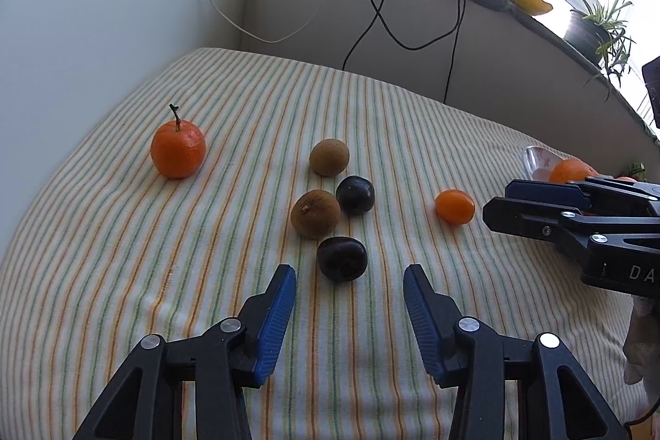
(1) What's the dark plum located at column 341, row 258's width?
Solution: Approx. 2.4 centimeters
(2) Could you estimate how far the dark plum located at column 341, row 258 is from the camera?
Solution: Approx. 12.7 centimeters
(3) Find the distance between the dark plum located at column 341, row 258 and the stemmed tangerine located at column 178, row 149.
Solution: Approx. 11.1 centimeters
